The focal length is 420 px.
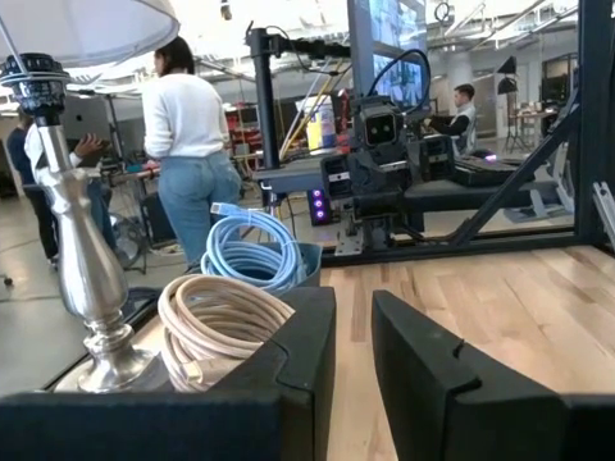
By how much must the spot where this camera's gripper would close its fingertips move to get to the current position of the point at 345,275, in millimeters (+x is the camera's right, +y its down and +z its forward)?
(46, 50, 530)

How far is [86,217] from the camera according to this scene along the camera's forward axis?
0.397 m

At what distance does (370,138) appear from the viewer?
57.3 centimetres

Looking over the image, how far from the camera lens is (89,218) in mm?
399

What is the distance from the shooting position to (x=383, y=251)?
671 mm

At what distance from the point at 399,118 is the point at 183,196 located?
1288 mm

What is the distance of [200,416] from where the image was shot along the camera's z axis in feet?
0.117

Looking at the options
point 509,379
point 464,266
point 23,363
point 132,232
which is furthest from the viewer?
point 132,232

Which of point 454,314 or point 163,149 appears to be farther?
point 163,149

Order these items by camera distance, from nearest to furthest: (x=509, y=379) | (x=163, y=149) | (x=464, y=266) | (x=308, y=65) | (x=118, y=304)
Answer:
1. (x=509, y=379)
2. (x=118, y=304)
3. (x=464, y=266)
4. (x=308, y=65)
5. (x=163, y=149)

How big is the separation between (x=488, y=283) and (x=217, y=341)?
0.369 meters

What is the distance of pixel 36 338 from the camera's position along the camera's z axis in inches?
109.05

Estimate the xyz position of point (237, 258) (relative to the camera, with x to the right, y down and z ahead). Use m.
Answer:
(-0.098, 0.039, 0.588)

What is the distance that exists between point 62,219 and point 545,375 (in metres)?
0.454

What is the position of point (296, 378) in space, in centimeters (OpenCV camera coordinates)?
(-0.2, 2.2, 6.2)

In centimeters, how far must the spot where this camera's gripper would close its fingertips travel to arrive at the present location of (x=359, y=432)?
26.5

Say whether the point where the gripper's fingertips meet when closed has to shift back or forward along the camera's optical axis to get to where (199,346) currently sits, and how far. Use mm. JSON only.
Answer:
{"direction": "forward", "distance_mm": 202}

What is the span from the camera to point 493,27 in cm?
242.2

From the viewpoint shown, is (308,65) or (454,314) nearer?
(454,314)

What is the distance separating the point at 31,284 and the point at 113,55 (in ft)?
14.119

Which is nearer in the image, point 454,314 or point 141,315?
point 454,314

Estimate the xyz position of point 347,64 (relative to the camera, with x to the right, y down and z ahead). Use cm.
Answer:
(9.5, -39.0, 97.4)

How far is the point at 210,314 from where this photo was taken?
41.9cm

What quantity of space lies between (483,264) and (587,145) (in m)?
0.200

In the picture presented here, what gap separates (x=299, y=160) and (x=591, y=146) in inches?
25.47

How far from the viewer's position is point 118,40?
354 mm

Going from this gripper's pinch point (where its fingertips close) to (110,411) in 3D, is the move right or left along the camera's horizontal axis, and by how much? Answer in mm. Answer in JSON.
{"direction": "left", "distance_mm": 29}
